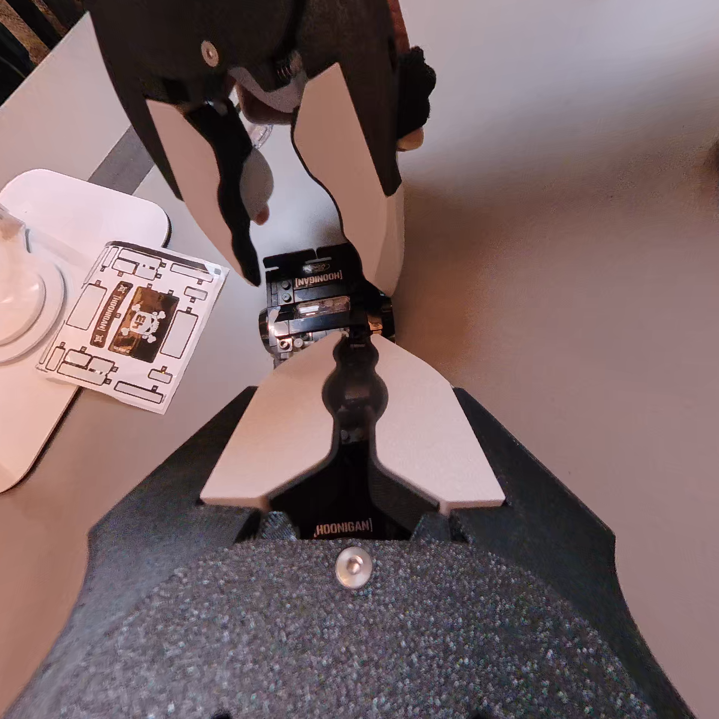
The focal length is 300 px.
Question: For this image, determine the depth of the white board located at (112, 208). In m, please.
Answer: approximately 0.238 m

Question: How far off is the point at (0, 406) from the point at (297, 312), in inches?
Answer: approximately 8.6 in

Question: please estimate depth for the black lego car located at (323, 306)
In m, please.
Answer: approximately 0.168 m

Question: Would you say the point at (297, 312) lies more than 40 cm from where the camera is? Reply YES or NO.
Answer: NO

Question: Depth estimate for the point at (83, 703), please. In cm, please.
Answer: approximately 3.6 cm

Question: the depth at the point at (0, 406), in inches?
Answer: approximately 8.1 in

